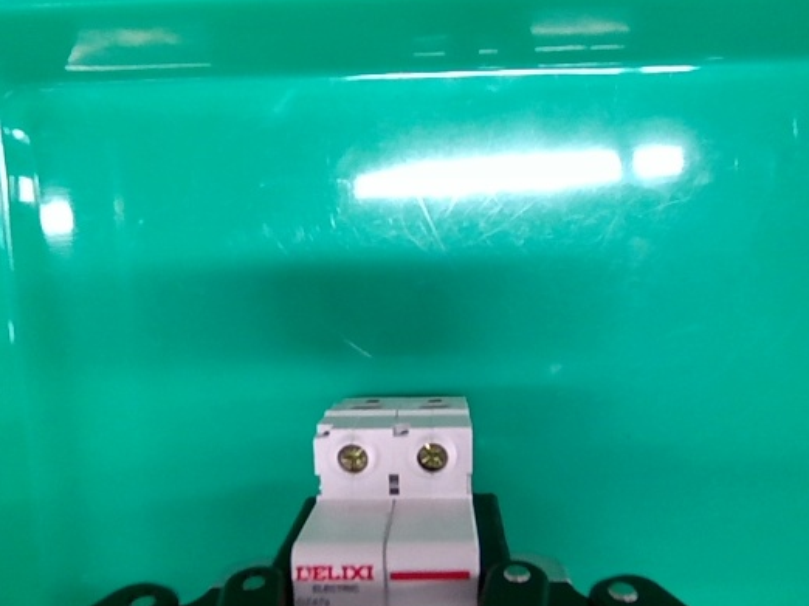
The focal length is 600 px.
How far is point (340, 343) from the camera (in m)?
0.177
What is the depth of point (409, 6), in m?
0.145
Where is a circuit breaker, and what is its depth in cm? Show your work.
Pixel: (385, 555)
Edges: (298, 537), (476, 537)
Apparent size = 476 − 298 = 178 px
Real size ≈ 3.6 cm
Distance = focal length × real size ÷ apparent size = 600 × 3.6 ÷ 178 = 12.1 cm
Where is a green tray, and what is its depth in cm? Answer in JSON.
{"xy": [595, 186], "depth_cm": 17.0}
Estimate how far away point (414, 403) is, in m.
0.165
